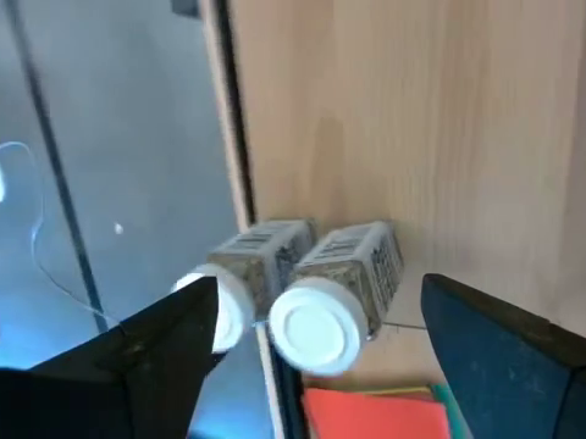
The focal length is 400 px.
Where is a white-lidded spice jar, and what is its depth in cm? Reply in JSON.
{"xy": [329, 310], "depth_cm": 16.8}
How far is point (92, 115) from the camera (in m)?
1.492
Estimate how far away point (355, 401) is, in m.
0.347
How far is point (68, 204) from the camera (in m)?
1.708
